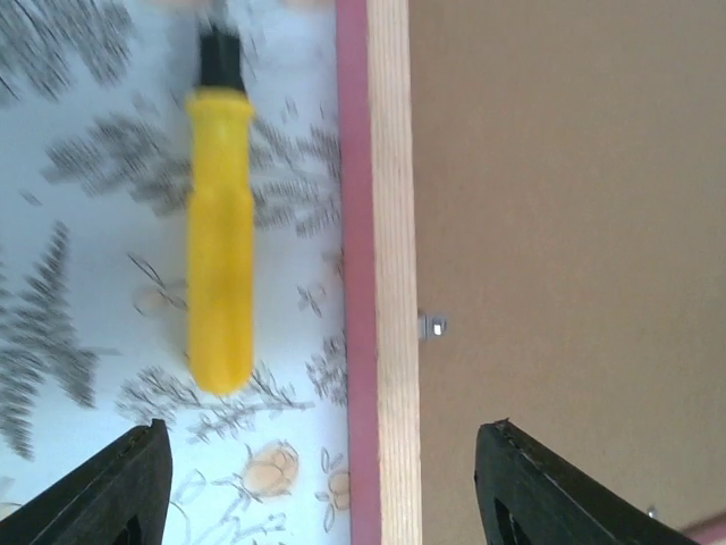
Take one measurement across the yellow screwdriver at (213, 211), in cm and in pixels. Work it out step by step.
Actual size: about 1.8 cm
Endpoints: (187, 211), (253, 211)
Size in the image = 253 - 187 = 66 px
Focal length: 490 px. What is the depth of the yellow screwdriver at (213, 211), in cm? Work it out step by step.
Depth = focal length * actual size / size in the image = 490 * 1.8 / 66 = 13.4 cm
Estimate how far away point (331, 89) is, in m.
0.161
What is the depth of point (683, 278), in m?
0.224
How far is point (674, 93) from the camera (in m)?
0.220
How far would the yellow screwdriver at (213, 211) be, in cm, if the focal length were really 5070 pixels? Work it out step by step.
Depth = focal length * actual size / size in the image = 5070 * 1.8 / 66 = 138.3 cm
